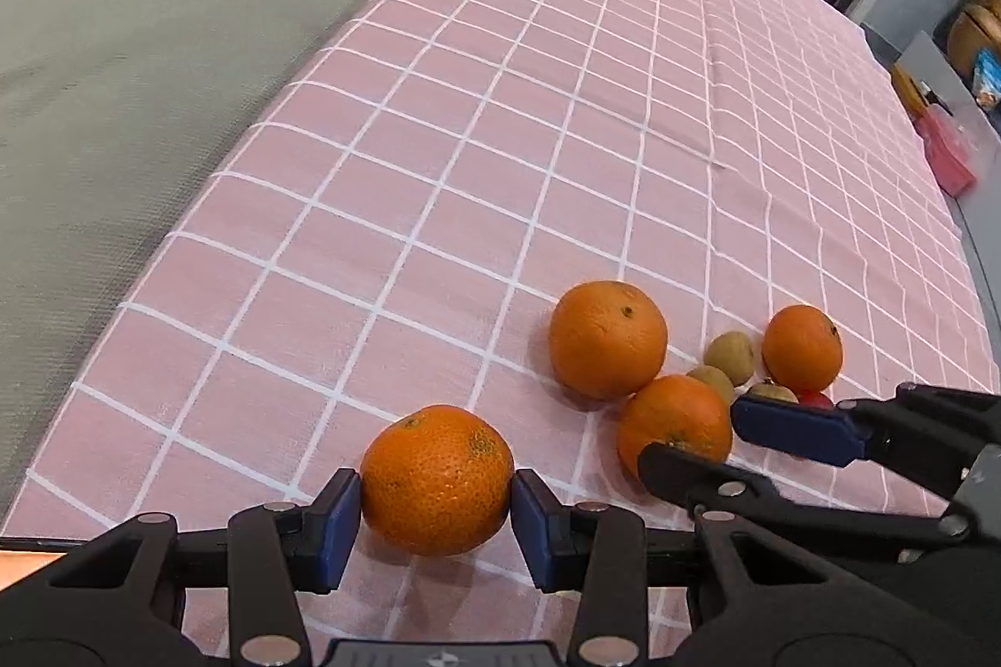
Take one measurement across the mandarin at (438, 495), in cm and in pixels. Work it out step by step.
True size ~ 4.0 cm
Opposite edges: (430, 405), (444, 556)
Size in pixels = sqrt((444 - 430)**2 + (556 - 405)**2) = 152 px
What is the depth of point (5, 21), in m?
0.254
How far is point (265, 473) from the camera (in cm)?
18.4
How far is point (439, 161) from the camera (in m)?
0.268
